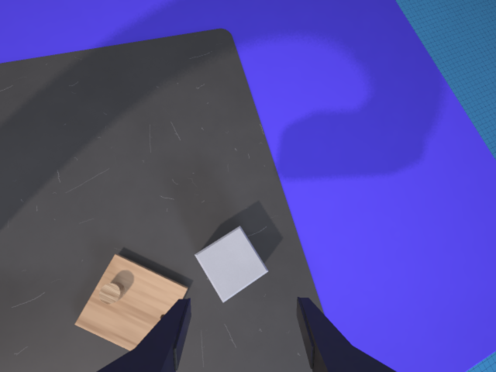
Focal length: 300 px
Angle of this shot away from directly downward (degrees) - 16 degrees
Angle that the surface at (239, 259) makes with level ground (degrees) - 0 degrees
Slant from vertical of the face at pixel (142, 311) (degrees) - 90 degrees
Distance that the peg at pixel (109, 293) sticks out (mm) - 15 mm
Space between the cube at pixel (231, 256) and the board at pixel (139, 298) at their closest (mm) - 21 mm
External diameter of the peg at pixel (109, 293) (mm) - 16 mm
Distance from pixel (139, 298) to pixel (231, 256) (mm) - 92 mm
